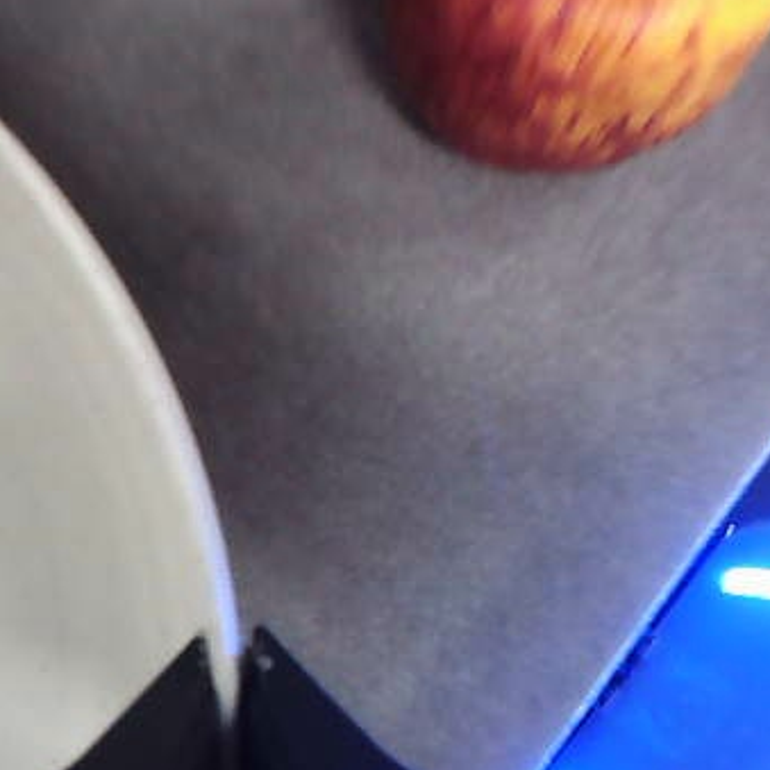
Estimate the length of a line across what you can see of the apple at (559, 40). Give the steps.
Physical span ≈ 6.4 cm
Opposite edges: (387, 40), (762, 40)
Span in the image = 762 − 387 = 375 px
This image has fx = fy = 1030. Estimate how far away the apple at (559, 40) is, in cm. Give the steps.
Depth = focal length × physical span / span in the image = 1030 × 6.4 / 375 = 17.6 cm
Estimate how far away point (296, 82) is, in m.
0.228
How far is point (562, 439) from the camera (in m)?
0.219
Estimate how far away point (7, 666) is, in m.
0.167
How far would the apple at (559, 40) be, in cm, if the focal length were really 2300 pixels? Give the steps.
Depth = focal length × physical span / span in the image = 2300 × 6.4 / 375 = 39.3 cm
